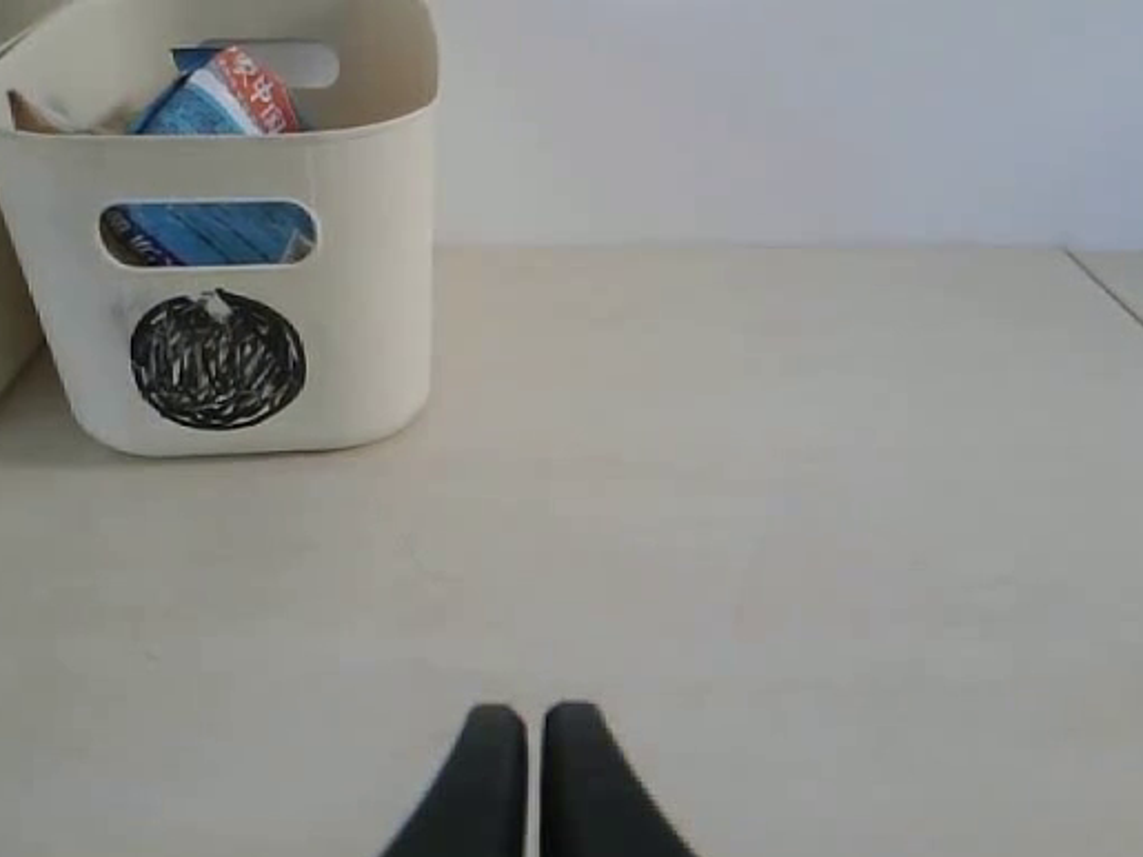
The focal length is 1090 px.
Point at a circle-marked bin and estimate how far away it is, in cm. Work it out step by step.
Pixel: (314, 345)
Edge pixels: (12, 228), (431, 228)
Span in pixels = 431 − 12 = 419 px
Real span ≈ 15.6 cm
Depth = focal length × real span / span in pixels = 1090 × 15.6 / 419 = 40.6 cm
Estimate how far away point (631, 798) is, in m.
0.095
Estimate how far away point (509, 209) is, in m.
0.650
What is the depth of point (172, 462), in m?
0.471
